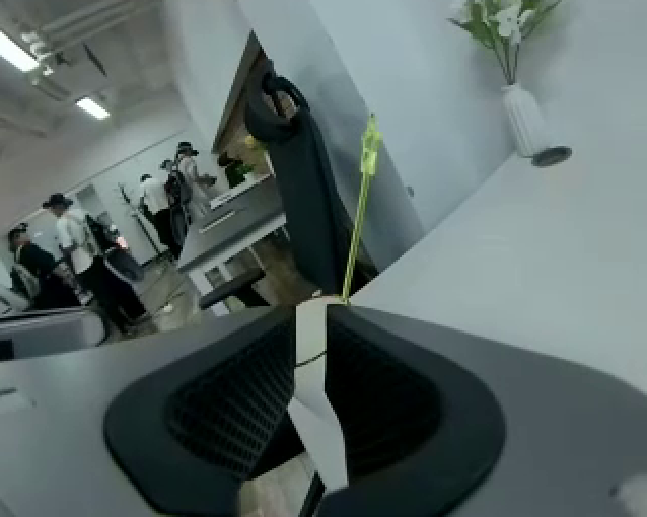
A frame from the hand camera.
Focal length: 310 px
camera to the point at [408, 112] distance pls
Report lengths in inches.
Approx. 24 in

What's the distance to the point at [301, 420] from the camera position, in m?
Approx. 0.28 m

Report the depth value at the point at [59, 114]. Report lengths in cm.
Approx. 330 cm

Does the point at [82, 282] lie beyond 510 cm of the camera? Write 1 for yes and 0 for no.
0

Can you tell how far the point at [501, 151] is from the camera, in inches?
Approx. 23 in

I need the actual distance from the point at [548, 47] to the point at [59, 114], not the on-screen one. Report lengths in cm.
Approx. 548 cm

